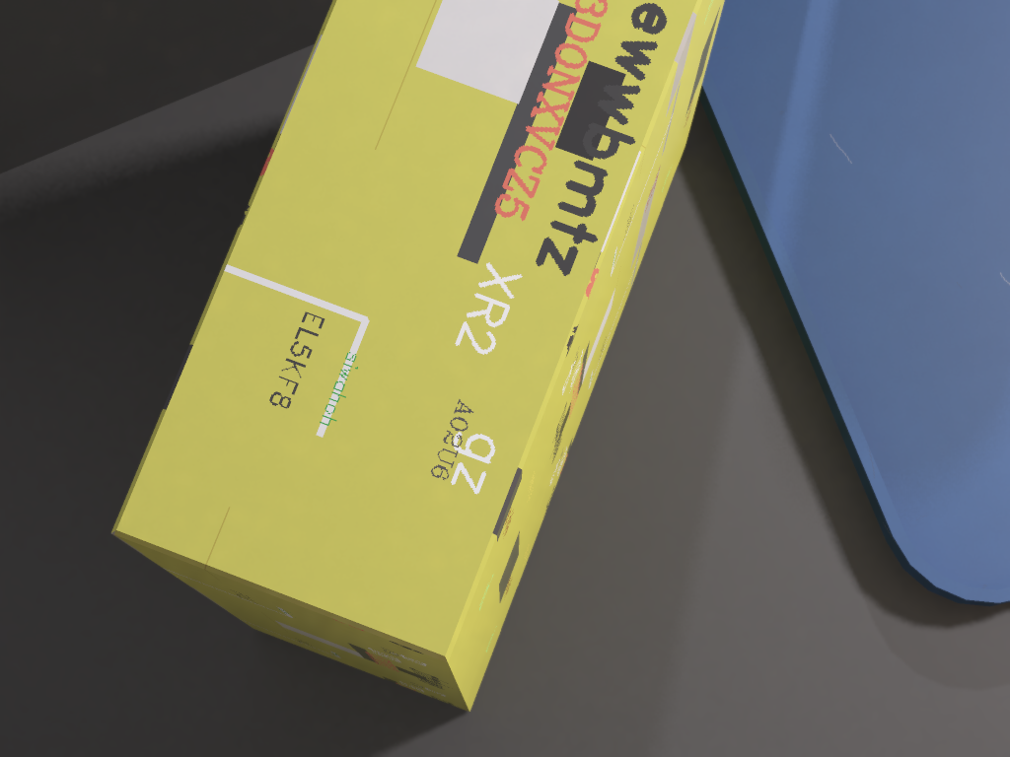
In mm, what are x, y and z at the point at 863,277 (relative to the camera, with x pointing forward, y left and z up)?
(595, -96, 27)

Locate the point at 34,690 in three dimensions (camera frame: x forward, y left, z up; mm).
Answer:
(578, 123, -81)

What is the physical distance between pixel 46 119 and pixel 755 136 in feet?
0.621

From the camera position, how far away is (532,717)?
1.891 ft

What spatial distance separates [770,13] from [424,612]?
29.1 centimetres

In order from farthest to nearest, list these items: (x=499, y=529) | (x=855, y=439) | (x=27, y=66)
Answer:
1. (x=855, y=439)
2. (x=27, y=66)
3. (x=499, y=529)

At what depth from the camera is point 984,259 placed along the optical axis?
59.6 cm

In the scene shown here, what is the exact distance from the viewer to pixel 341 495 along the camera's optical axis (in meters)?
0.372

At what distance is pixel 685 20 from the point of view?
1.273 ft

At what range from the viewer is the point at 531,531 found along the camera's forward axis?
529 millimetres

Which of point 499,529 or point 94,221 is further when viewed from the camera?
point 94,221

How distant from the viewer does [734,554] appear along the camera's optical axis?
584mm

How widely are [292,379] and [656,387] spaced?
23.0 centimetres

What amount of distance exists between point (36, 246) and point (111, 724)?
0.130 m

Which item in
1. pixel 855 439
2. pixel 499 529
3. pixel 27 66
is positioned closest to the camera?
pixel 499 529

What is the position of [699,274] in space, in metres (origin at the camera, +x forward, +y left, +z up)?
(0.598, -0.053, 0.028)

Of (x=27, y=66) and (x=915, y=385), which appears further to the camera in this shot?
(x=915, y=385)

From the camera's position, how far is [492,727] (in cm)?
57.6

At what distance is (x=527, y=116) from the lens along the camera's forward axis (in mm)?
385

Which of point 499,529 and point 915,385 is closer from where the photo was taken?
point 499,529

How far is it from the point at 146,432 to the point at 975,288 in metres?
0.225

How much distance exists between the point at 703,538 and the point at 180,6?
0.631 feet

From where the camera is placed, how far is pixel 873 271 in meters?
0.595
